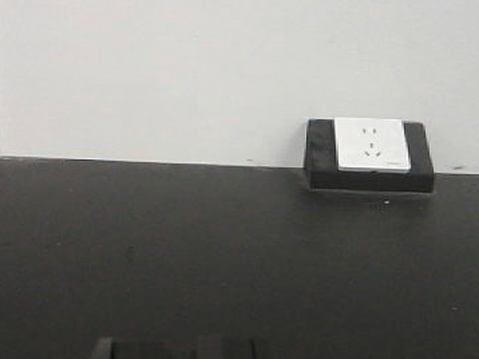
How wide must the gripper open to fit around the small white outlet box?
86 millimetres
